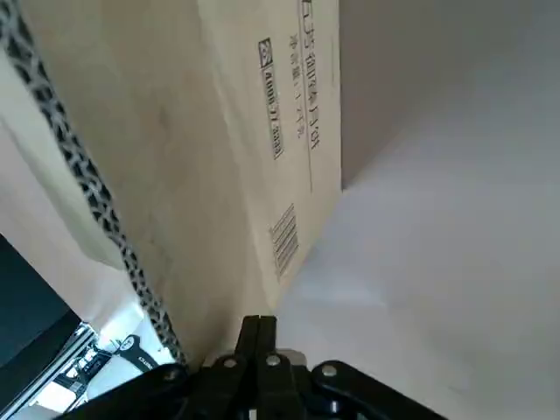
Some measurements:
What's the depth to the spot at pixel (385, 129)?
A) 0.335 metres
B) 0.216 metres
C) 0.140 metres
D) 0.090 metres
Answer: A)
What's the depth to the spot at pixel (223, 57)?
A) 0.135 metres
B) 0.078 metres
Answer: A)
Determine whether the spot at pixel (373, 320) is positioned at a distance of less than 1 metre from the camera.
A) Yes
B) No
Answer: A)
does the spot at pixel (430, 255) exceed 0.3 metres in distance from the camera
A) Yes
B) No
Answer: A)
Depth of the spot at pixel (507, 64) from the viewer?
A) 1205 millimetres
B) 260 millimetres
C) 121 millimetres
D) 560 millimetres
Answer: B)
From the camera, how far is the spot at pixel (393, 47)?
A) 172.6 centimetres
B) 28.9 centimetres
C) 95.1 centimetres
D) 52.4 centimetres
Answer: B)
